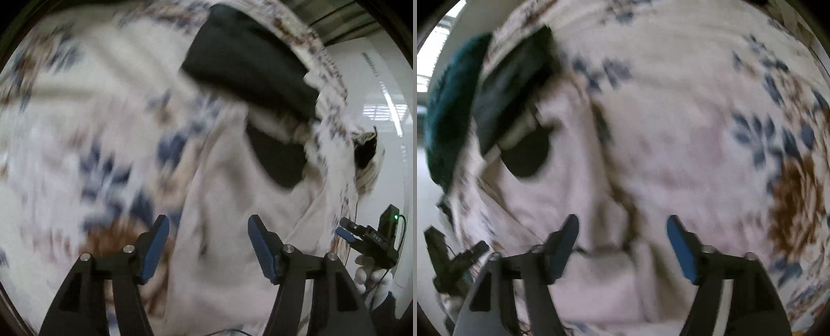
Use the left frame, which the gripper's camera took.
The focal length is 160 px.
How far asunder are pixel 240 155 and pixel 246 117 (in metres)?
0.063

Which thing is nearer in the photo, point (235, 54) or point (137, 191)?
point (137, 191)

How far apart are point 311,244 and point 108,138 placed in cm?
41.0

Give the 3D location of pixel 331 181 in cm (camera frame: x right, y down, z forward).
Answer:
(32.9, 3.1, 32.4)

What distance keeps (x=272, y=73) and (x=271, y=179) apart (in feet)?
0.564

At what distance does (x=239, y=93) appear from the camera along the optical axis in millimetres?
219

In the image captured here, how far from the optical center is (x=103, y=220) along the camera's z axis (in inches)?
5.09

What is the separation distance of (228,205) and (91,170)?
6.53 inches

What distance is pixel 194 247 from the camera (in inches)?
6.64

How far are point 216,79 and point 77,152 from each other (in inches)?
7.79

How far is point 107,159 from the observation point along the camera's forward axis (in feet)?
0.458

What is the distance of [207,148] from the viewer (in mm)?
193

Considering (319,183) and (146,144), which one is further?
(319,183)

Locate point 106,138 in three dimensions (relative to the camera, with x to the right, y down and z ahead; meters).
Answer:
(-0.105, -0.032, 0.141)

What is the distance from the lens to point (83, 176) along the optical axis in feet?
0.414

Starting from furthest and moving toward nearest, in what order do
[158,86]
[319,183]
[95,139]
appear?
[319,183], [158,86], [95,139]

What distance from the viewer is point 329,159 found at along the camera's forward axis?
32.7 centimetres

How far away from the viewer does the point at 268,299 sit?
0.661 feet

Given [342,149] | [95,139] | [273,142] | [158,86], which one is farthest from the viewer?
[342,149]

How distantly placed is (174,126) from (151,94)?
0.050m

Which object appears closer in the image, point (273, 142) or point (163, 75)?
point (163, 75)

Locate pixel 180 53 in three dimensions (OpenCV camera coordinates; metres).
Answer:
(-0.038, -0.169, 0.187)

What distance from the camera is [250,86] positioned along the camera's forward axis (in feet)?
0.684
